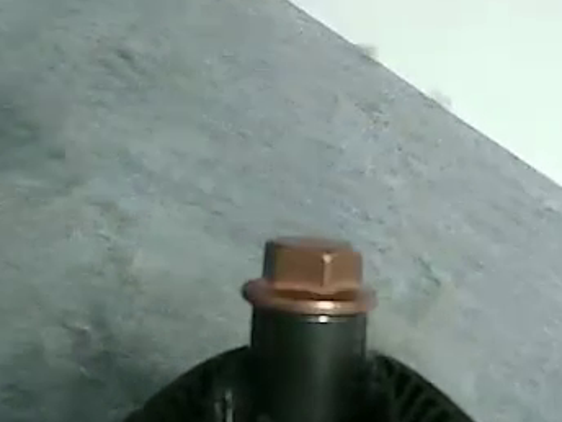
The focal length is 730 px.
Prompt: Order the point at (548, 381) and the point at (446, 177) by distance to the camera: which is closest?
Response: the point at (548, 381)

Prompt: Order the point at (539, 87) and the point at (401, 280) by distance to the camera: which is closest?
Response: the point at (401, 280)

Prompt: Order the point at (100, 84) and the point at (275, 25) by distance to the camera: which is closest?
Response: the point at (100, 84)

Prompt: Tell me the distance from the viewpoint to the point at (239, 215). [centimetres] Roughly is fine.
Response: 32 cm

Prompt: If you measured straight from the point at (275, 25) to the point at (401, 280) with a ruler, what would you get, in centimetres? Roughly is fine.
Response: 22 cm

